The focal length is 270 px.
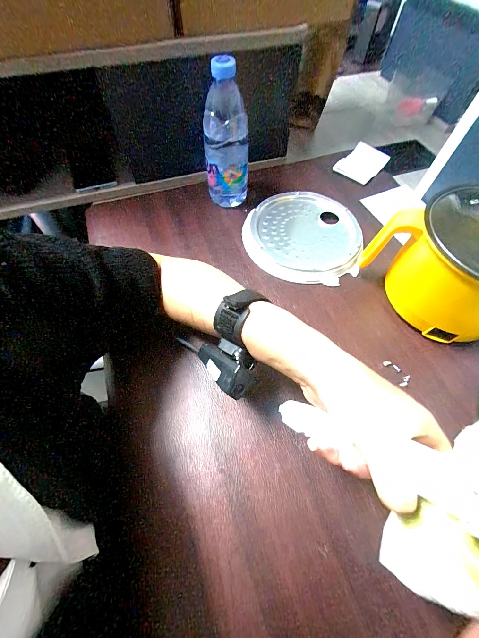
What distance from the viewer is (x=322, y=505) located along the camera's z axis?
0.277m

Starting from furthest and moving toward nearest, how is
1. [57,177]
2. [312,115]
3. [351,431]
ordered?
[312,115] → [57,177] → [351,431]

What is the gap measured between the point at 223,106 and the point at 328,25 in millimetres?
260

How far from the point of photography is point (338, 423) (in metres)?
0.192

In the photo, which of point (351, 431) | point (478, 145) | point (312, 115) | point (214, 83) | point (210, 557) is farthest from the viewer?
point (312, 115)

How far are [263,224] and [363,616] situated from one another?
18.76 inches

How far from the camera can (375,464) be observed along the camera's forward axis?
0.176m

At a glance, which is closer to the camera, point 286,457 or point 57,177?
point 286,457

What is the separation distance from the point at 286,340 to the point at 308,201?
35.3cm

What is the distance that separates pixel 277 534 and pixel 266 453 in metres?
0.072

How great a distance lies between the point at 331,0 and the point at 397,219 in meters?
0.391

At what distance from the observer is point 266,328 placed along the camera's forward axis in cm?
23.2

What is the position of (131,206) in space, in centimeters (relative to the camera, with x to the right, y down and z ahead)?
(-21.3, -22.2, 52.7)

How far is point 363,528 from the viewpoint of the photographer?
264mm

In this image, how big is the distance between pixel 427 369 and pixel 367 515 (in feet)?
0.625

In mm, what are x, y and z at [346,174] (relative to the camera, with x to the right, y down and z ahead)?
(217, -294, 544)

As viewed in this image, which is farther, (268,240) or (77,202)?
(77,202)

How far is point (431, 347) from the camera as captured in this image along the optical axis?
36.3 cm

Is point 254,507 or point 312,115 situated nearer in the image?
point 254,507

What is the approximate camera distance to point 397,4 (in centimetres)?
77.3

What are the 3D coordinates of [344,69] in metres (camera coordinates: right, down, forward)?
(0.324, -0.768, 0.825)

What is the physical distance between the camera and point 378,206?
0.524 metres

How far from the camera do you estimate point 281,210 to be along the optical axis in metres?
0.466
